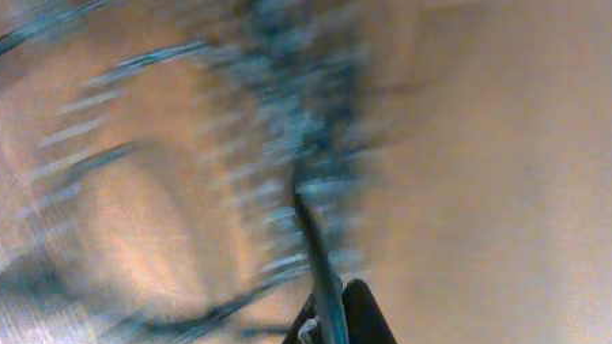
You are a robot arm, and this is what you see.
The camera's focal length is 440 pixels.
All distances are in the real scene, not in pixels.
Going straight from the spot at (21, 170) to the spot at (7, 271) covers 5.2 cm.
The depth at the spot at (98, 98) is 23.8 cm.
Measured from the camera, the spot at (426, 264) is 34.7 cm away.
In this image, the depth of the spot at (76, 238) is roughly 24.9 cm.
